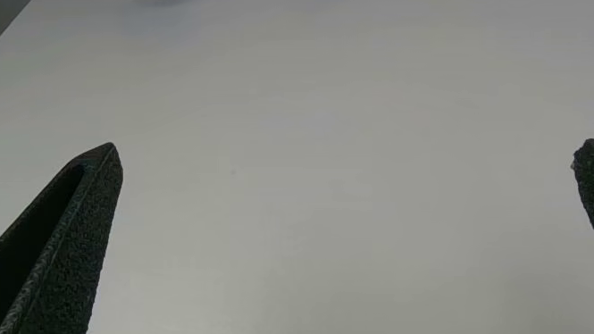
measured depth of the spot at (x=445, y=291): 25.0cm
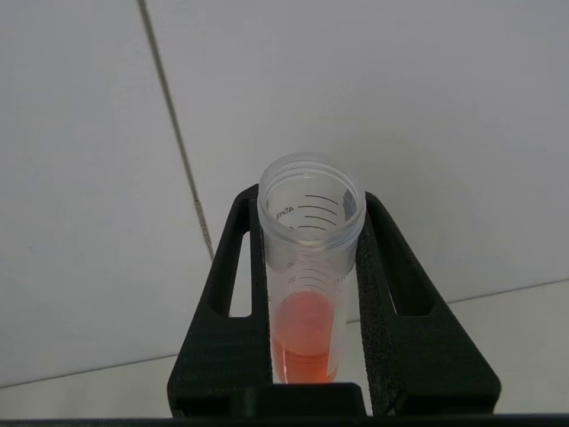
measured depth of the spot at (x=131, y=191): 28.1cm
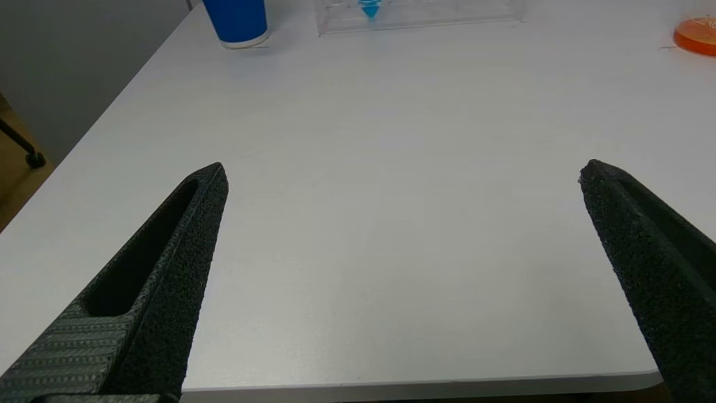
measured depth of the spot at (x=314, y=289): 25.9cm
